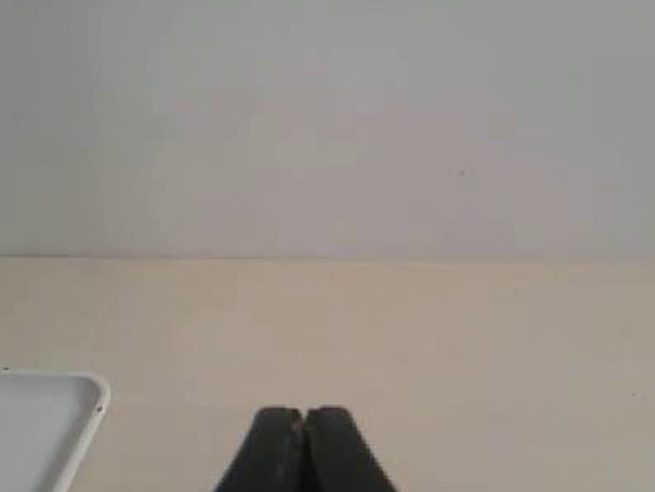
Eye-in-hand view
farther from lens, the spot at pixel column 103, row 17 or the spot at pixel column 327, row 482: spot at pixel column 103, row 17
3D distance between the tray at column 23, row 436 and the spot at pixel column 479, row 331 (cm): 31.5
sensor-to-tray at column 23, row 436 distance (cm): 46.9
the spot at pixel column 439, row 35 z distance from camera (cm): 59.8
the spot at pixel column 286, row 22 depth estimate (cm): 59.9
